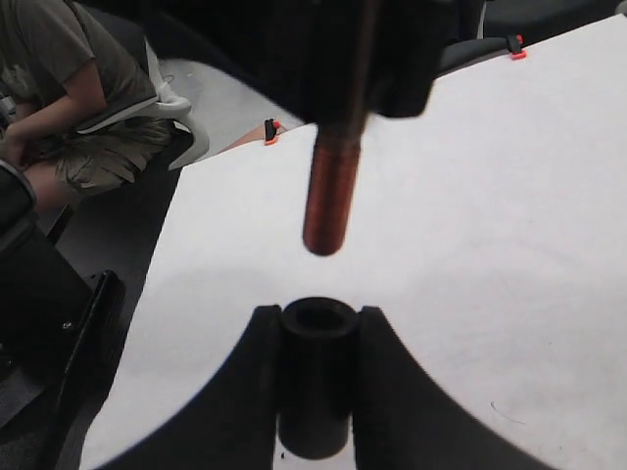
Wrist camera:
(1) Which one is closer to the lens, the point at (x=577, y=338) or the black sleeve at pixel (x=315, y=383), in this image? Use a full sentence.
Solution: Of the point at (x=577, y=338) and the black sleeve at pixel (x=315, y=383), nearest the camera position is the black sleeve at pixel (x=315, y=383).
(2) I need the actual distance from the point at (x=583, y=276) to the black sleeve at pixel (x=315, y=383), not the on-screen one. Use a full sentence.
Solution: The actual distance between the point at (x=583, y=276) and the black sleeve at pixel (x=315, y=383) is close to 26.4 centimeters.
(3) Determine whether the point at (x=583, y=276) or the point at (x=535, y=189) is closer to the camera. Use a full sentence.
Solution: Of the point at (x=535, y=189) and the point at (x=583, y=276), the one nearer the lens is the point at (x=583, y=276).
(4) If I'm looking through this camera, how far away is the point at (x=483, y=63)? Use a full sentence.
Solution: The point at (x=483, y=63) lies at roughly 60.3 centimeters from the camera.
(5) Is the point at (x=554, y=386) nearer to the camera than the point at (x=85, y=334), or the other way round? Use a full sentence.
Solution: Out of the point at (x=85, y=334) and the point at (x=554, y=386), closest to the camera is the point at (x=554, y=386).
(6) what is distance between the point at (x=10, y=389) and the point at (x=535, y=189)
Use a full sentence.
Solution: Taking depth into account, the point at (x=10, y=389) and the point at (x=535, y=189) are 45.7 centimeters apart.
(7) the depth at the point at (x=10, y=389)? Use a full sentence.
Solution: Along the camera's viewing axis, the point at (x=10, y=389) is 39.5 centimeters out.
